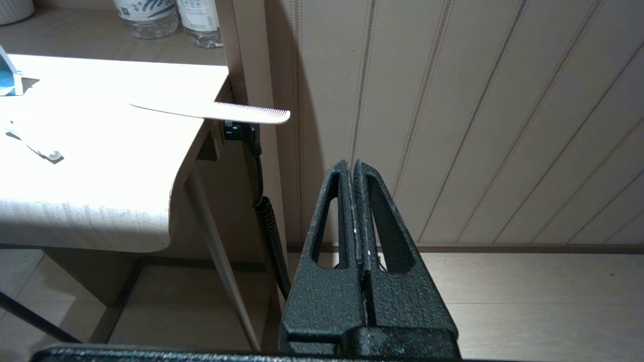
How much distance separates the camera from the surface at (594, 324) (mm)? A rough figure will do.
Depth: 1025 mm.
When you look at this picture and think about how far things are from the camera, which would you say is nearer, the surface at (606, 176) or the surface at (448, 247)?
Looks like the surface at (606, 176).
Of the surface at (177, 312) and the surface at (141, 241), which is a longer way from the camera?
The surface at (177, 312) is deeper.
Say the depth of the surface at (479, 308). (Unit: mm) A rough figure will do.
About 1046 mm from the camera.
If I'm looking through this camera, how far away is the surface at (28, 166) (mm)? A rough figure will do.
Somewhere near 294 mm.
